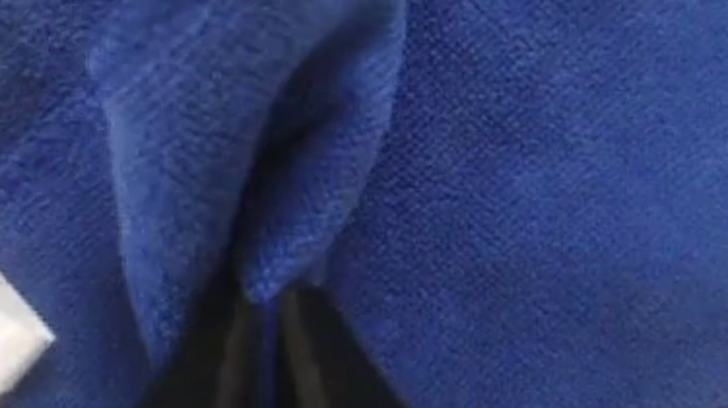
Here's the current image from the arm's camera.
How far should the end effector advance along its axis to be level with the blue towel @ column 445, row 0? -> About 1.0in
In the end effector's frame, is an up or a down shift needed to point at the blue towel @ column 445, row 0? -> Up
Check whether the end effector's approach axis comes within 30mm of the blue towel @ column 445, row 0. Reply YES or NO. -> NO
